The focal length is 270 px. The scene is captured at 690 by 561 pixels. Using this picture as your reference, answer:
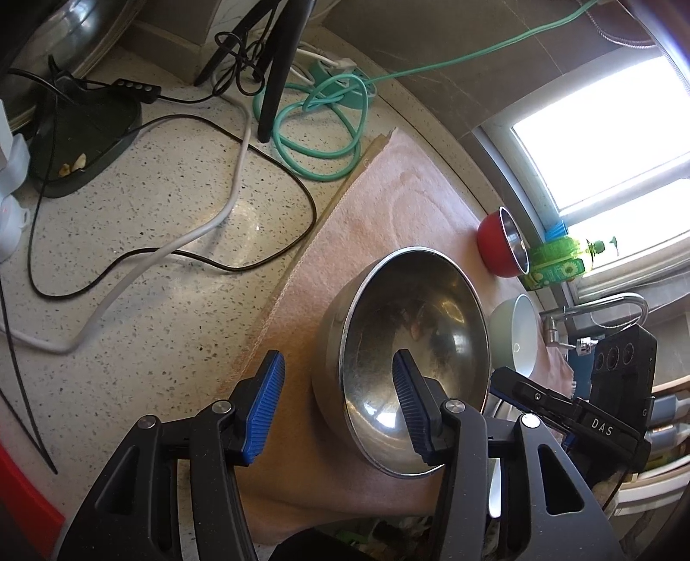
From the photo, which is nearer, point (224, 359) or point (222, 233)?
point (224, 359)

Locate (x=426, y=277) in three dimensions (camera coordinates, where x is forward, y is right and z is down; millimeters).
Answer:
(181, 61, -6)

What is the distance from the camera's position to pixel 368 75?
37.6 centimetres

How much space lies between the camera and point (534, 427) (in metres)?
0.059

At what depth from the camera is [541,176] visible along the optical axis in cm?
49.4

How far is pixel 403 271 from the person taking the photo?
17.3cm

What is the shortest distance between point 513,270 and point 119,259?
44.6 cm

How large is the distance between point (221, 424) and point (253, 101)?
1.018 feet

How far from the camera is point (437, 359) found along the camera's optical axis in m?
0.191

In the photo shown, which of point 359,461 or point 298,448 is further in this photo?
point 359,461

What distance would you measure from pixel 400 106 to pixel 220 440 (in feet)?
1.774

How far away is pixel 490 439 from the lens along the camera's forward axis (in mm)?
64

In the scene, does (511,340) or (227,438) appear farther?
(511,340)

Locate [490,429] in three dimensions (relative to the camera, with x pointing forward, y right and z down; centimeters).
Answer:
(6.7, 4.9, 4.7)

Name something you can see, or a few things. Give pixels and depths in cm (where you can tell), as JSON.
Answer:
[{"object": "speckled worktop", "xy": [180, 309], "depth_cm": 16.5}, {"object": "pink towel", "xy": [388, 207], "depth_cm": 26.0}, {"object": "green bottle", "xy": [556, 265], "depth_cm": 43.9}, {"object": "steel bowl", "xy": [409, 345]}]

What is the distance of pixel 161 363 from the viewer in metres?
0.147

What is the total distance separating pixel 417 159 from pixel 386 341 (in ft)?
0.885

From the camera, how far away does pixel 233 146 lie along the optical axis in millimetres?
218
